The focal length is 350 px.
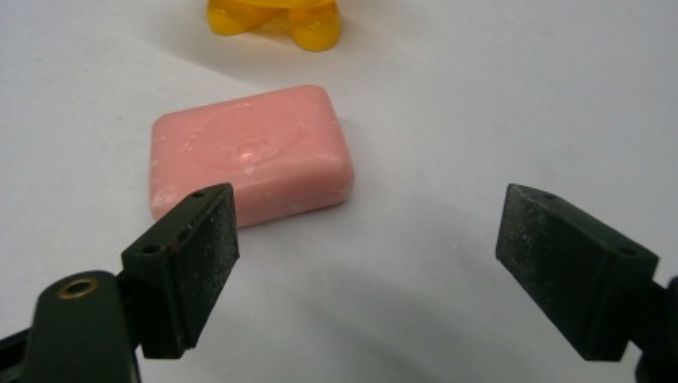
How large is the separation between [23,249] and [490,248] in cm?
19.1

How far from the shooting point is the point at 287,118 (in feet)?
0.460

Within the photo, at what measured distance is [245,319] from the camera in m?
0.126

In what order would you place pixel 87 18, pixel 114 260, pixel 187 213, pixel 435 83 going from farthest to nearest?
pixel 87 18 > pixel 435 83 > pixel 114 260 > pixel 187 213

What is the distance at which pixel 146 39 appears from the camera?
0.725ft

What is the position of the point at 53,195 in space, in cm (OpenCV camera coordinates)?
(-13.0, 0.2, 15.7)

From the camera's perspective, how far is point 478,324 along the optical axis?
0.124 metres

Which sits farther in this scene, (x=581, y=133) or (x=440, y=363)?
(x=581, y=133)

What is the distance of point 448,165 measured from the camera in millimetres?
161

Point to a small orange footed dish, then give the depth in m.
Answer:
(275,18), 0.226 m

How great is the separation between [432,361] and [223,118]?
12.0 cm

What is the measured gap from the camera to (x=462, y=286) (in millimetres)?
131

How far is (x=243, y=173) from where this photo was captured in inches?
4.98

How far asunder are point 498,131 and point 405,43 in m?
0.081

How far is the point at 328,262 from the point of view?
0.137 meters

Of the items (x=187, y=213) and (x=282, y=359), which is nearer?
(x=187, y=213)

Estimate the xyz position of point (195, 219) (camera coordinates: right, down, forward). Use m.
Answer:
(-0.031, 0.006, 0.075)

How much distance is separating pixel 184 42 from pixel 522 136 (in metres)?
0.204
